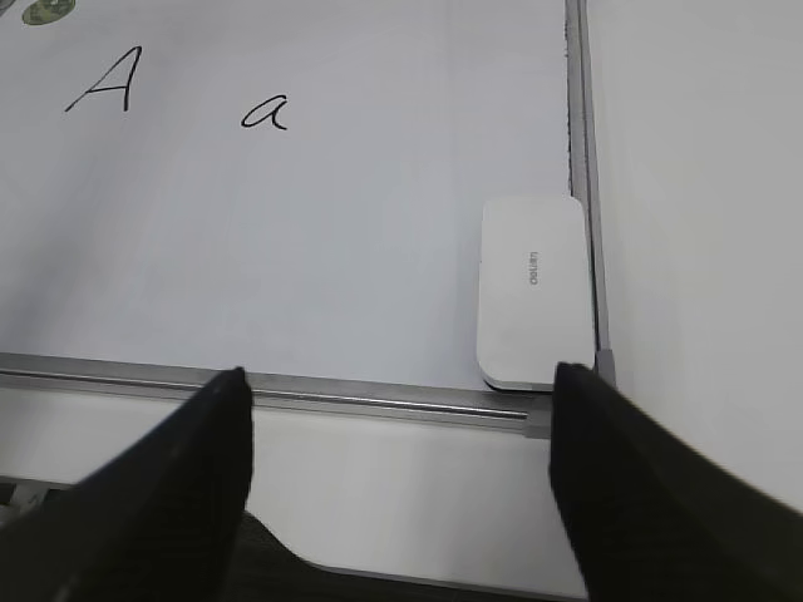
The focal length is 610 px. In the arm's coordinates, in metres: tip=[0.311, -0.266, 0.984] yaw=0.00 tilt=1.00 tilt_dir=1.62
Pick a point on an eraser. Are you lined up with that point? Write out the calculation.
Eraser: at (533, 292)
Spot straight below the gripper: (426, 570)
Error right in the image: about 0.067 m
Error up in the image: about 0.135 m
Image right, in the arm's axes = (cos(yaw), sin(yaw)) = (cos(0.00), sin(0.00)) = (1.000, 0.000)
Image up, in the arm's axes = (-sin(yaw), cos(yaw)) = (0.000, 1.000)
Move = error right * image right + error up * image up = 0.067 * (1.000, 0.000) + 0.135 * (0.000, 1.000) = (0.067, 0.135) m
Target = tip + move = (0.311, -0.266) + (0.067, 0.135) = (0.378, -0.131) m
Length of the move = sqrt(0.067^2 + 0.135^2) = 0.151 m
Lined up (within 0.02 m)? 0.151 >= 0.02, so no
